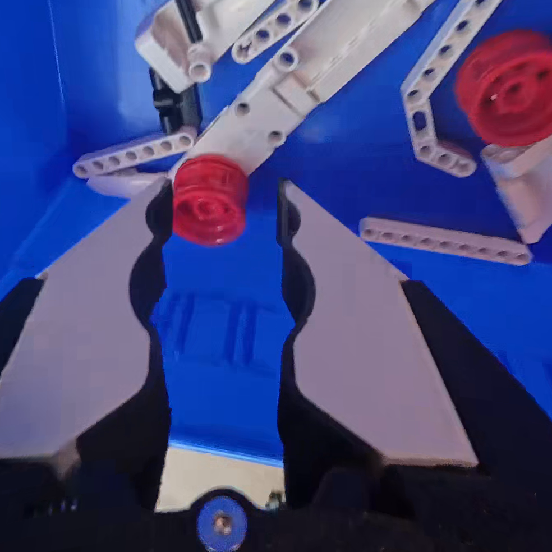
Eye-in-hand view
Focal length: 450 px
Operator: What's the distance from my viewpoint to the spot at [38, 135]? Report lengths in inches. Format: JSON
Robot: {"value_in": 6.0}
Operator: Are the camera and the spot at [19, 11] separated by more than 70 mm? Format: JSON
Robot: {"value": true}
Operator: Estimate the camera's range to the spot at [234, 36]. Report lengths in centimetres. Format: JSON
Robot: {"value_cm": 14.2}
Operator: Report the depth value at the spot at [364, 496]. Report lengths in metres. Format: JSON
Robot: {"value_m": 0.063}
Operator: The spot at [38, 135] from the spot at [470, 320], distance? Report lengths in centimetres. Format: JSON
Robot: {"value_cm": 17.8}
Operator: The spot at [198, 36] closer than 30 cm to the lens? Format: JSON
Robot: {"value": true}
